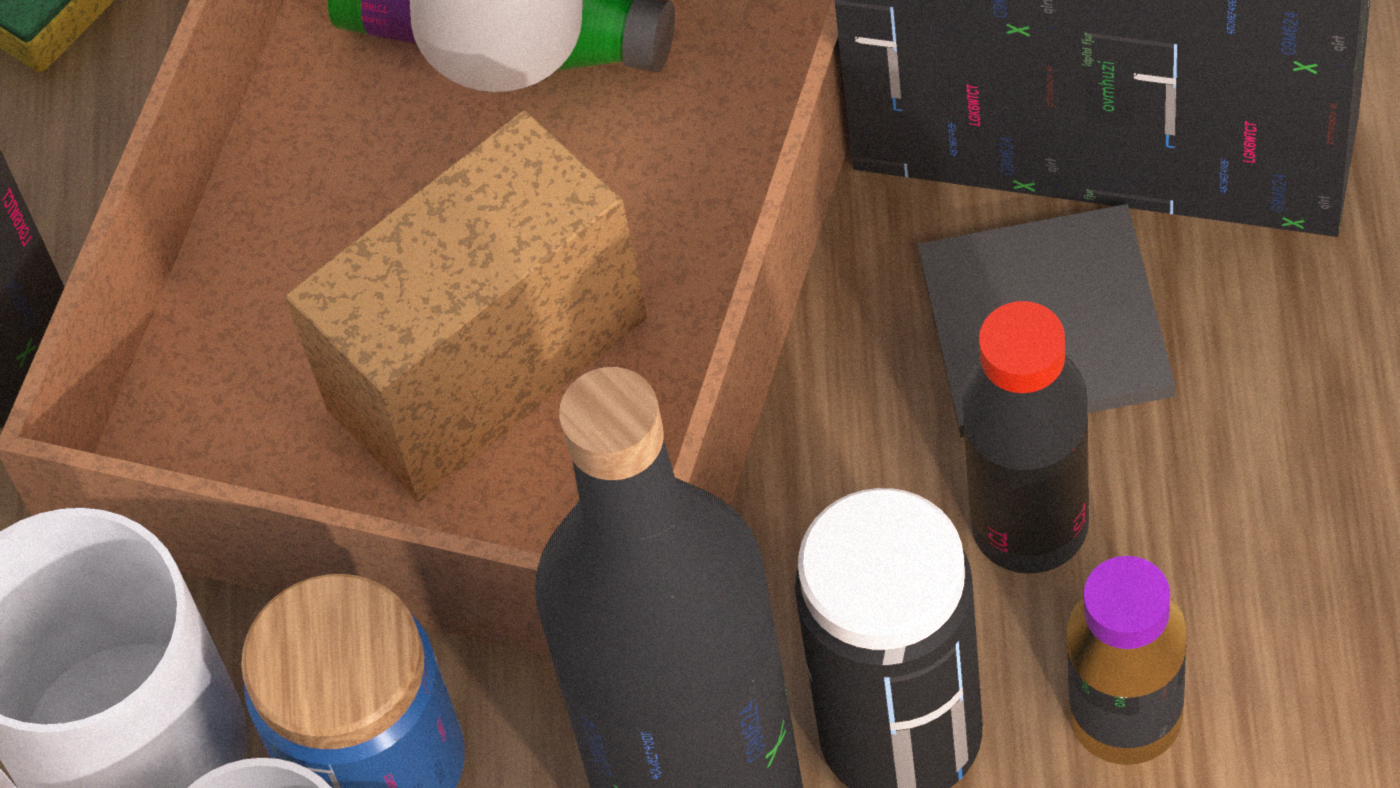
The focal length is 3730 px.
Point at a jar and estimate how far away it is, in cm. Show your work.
Location: (890, 641)
Edges: (804, 645), (975, 633)
Size in pixels = sqrt((975 - 804)^2 + (645 - 633)^2) = 171 px
True size: about 6.0 cm
Distance = focal length * true size / size in pixels = 3730 * 6.0 / 171 = 130.9 cm
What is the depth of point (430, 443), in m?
1.436
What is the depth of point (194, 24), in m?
1.498
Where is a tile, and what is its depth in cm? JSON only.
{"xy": [1065, 280], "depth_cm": 147.6}
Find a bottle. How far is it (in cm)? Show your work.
Location: (1026, 442)
Edges: (965, 440), (1087, 434)
Size in pixels = sqrt((1087 - 965)^2 + (440 - 434)^2) = 122 px
True size: about 4.4 cm
Distance = focal length * true size / size in pixels = 3730 * 4.4 / 122 = 134.5 cm
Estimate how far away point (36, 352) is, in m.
1.500
